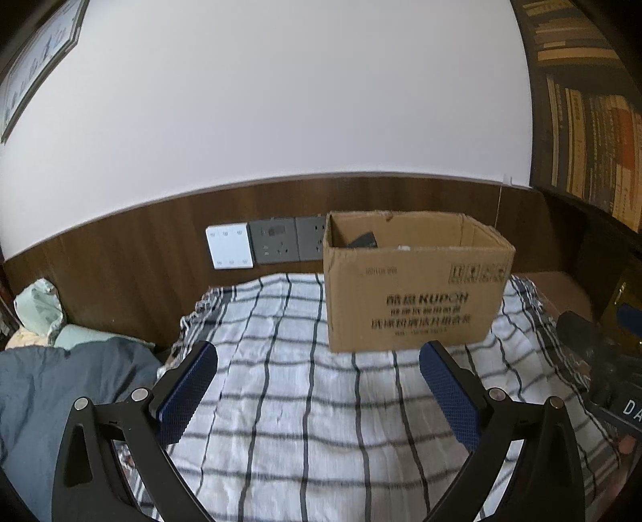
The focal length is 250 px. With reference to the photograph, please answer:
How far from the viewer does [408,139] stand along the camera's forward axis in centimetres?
38.6

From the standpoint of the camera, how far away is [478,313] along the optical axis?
26.5 centimetres

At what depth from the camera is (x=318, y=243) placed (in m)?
0.45

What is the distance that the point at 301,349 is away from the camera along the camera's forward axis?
320 mm

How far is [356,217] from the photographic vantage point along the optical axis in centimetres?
36.8

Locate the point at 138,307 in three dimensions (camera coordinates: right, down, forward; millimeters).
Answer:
(-509, 99, 561)

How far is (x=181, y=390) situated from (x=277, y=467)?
0.19 metres

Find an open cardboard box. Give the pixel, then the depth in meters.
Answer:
(413,289), 0.256 meters

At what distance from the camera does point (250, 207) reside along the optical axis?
420mm

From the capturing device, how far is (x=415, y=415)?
224 mm

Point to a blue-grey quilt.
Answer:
(60, 394)

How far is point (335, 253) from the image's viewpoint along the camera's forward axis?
0.24m

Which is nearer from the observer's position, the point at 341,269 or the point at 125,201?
the point at 341,269

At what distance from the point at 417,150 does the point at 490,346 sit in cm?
35.9

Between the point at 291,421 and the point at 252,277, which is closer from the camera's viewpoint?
the point at 291,421

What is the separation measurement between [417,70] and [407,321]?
1.438 ft

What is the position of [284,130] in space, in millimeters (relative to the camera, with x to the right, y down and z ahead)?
(-59, -255, 389)

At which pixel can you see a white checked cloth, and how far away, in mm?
[289,401], 256 mm

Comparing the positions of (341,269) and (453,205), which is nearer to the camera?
(341,269)

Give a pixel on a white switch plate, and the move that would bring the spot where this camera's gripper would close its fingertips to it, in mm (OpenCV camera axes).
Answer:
(230, 246), offset (-164, -84, 316)

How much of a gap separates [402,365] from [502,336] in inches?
6.87
